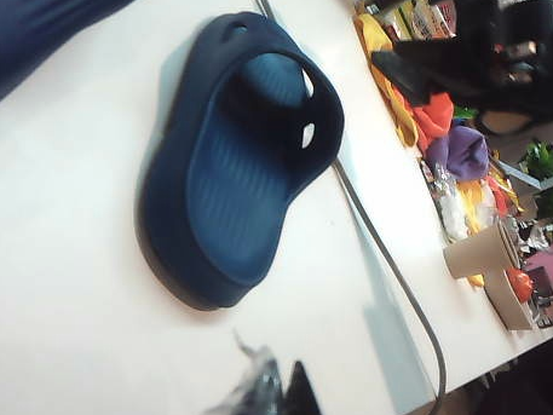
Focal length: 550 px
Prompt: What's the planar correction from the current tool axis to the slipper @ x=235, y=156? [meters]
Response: You'd move 0.056 meters to the left and 0.085 meters down.

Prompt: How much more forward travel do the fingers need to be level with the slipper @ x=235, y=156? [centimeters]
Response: About 23.7 centimeters.

